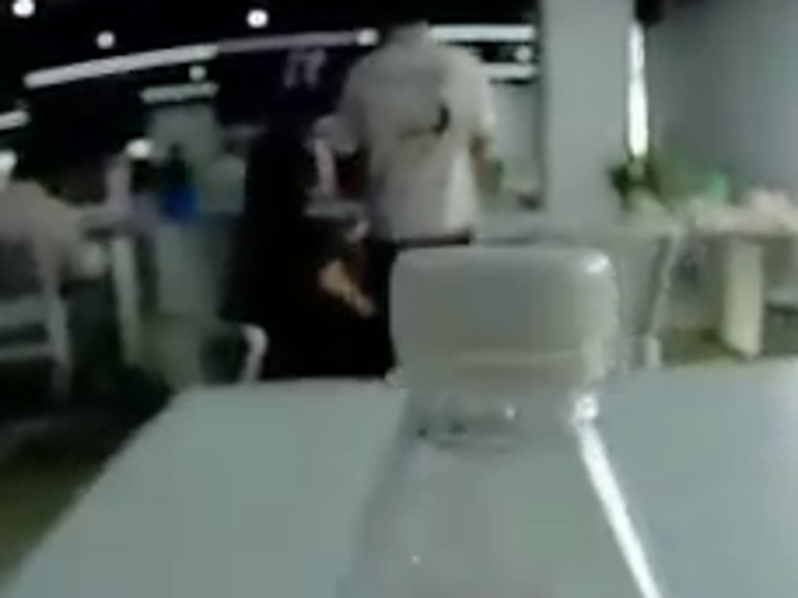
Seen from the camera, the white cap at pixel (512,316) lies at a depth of 8.9 cm.
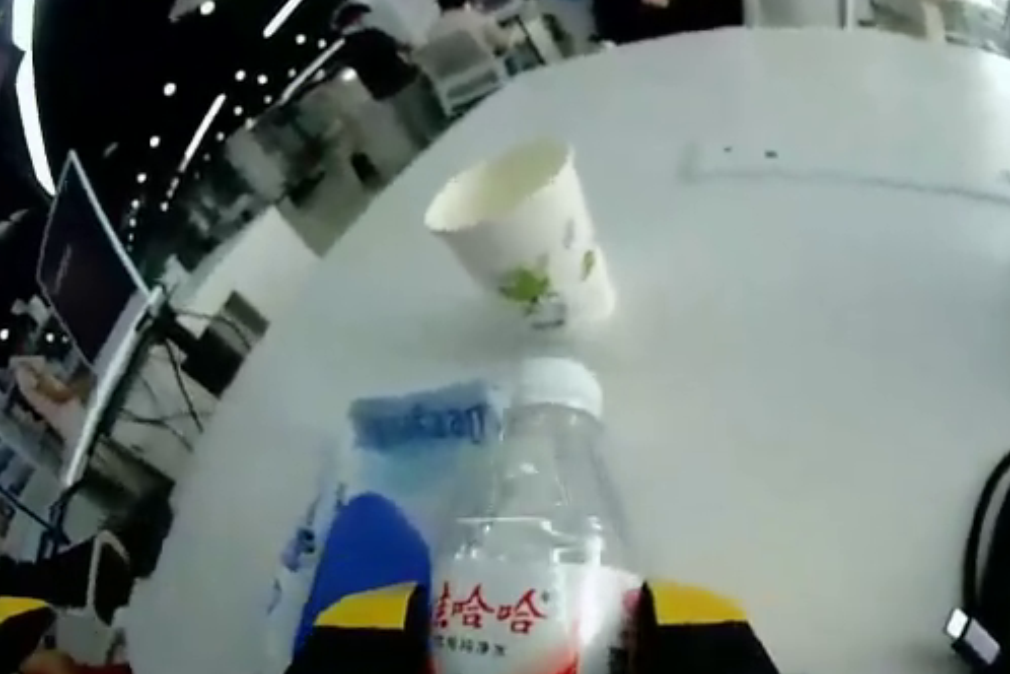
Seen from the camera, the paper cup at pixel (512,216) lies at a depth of 14.5 cm.
